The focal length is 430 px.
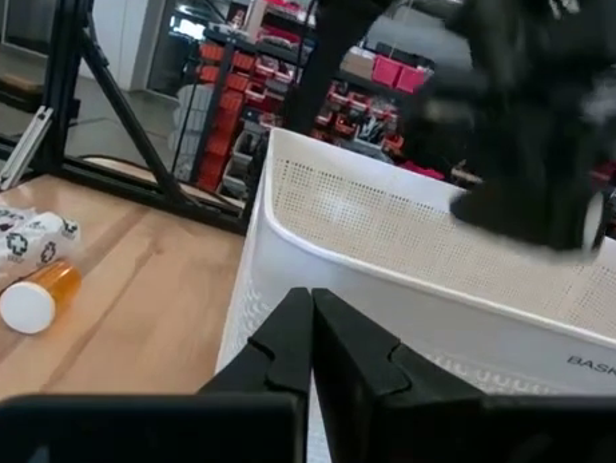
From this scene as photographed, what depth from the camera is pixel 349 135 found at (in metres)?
2.118

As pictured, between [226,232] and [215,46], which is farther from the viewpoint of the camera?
[215,46]

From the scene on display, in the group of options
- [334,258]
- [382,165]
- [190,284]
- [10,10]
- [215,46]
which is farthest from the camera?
[10,10]

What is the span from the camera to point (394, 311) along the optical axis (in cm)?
13.7

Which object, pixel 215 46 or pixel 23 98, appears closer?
pixel 215 46

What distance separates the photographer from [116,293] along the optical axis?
43.2 centimetres

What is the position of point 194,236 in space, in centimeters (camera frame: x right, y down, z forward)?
(-16.9, 0.7, 62.6)

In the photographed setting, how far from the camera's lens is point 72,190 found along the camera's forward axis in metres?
0.619

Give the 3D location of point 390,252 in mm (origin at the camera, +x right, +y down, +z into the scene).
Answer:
(79, 20, 430)

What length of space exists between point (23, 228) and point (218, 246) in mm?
277

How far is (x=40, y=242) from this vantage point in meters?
0.391

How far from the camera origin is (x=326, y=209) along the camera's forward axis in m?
0.413

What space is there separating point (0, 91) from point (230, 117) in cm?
215.4

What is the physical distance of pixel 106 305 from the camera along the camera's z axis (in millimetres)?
408

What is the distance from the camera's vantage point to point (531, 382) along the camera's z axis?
150 millimetres

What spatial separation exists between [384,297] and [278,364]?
0.247ft

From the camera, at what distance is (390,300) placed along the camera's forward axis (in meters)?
0.136

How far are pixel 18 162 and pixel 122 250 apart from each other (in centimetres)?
22.2

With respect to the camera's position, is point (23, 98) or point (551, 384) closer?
point (551, 384)

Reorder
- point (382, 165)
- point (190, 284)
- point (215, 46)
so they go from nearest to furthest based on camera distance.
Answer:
point (382, 165), point (190, 284), point (215, 46)

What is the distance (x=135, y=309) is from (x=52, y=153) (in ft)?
1.217

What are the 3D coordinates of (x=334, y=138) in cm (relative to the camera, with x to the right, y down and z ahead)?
(12.4, -45.2, 212.2)

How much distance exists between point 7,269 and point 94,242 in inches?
6.16
